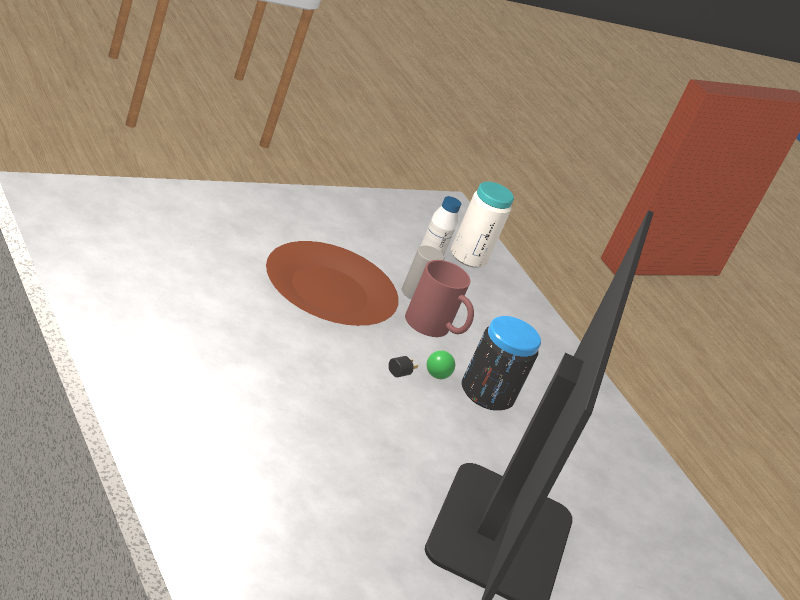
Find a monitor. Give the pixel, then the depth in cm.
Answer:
(531,472), 176.8 cm

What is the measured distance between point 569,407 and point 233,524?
0.429 meters

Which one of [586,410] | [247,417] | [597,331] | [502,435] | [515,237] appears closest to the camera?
[586,410]

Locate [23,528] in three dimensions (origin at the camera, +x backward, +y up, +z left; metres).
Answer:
(-1.463, -0.236, 0.388)

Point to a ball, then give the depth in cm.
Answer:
[440, 364], 207.5 cm

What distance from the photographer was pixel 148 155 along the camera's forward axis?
3712 mm

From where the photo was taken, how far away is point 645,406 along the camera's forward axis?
3.540 metres

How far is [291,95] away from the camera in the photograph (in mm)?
4274

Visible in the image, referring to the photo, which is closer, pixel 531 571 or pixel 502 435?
pixel 531 571

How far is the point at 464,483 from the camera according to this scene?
1.908 meters

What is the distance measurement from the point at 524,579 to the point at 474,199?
0.761m

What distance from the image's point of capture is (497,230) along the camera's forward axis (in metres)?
2.361

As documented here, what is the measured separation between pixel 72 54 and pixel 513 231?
134.9 cm

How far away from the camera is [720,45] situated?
6004mm

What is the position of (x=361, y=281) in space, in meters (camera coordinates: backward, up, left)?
(-2.237, 0.029, 0.061)

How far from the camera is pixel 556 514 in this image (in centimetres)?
192.1

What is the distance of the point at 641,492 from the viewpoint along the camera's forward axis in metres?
2.044

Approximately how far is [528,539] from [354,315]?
18.73 inches
